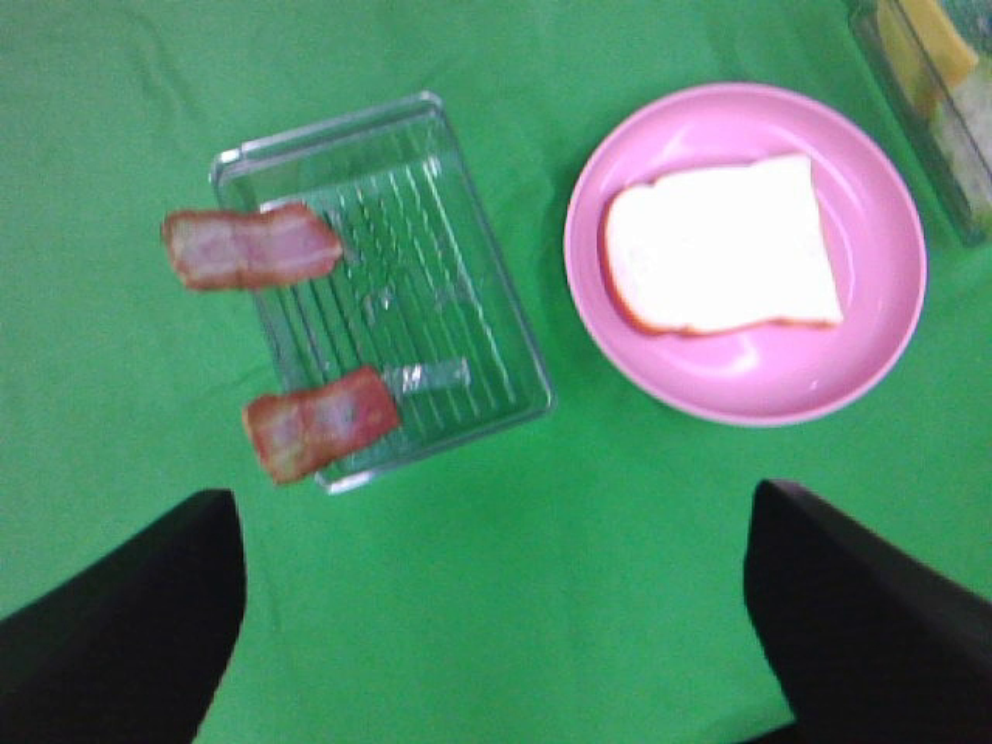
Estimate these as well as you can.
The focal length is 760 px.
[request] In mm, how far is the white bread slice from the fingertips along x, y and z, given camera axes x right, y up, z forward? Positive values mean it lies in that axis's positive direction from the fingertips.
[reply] (129, 84, 325)
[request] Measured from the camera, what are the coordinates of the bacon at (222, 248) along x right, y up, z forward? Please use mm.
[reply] (-135, 45, 384)
